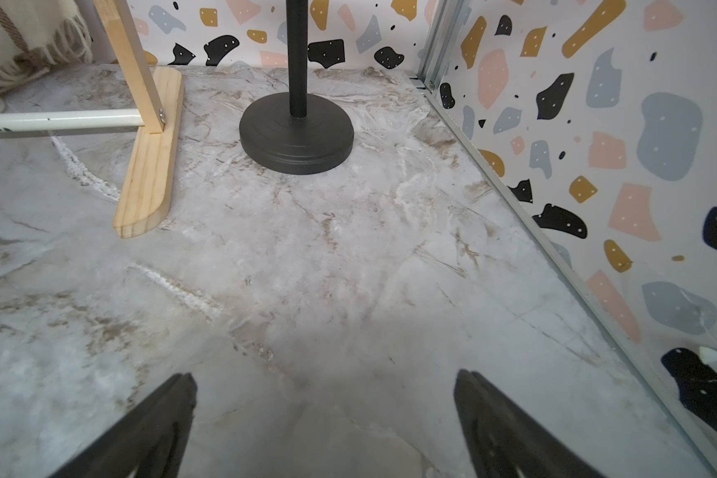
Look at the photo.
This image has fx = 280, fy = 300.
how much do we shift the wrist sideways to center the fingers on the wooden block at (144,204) left: 13.0 centimetres
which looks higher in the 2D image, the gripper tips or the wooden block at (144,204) the wooden block at (144,204)
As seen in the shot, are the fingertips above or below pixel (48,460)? above
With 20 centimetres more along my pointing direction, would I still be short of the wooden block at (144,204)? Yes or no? no
